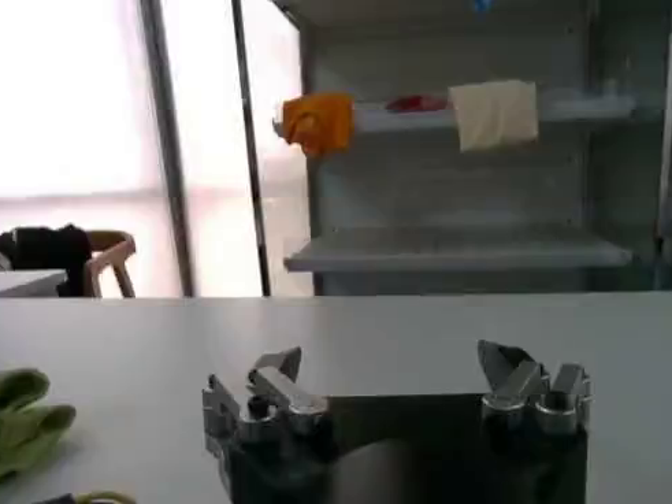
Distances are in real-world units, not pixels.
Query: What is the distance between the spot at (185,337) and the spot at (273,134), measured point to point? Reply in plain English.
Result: About 1.37 metres, straight-line.
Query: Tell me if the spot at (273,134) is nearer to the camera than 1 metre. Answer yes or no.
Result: No.
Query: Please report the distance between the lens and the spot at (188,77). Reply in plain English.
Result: 1.90 metres, roughly.
